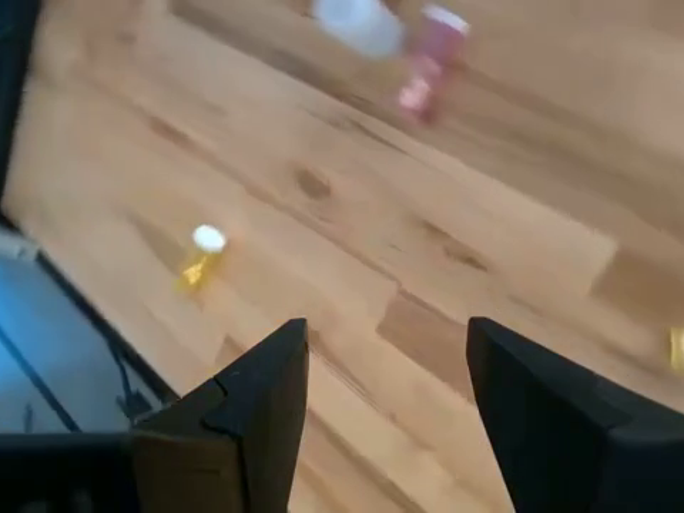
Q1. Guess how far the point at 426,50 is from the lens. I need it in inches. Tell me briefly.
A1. 11.9 inches or so.

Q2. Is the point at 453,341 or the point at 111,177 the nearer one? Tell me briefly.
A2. Pretty sure it's the point at 453,341.

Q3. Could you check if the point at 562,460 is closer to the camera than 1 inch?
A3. No

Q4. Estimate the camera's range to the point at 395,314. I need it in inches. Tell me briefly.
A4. That's 12.8 inches.

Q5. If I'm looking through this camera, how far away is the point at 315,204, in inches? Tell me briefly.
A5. Depth: 14.0 inches.

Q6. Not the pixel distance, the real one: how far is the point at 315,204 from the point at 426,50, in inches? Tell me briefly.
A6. About 5.2 inches apart.

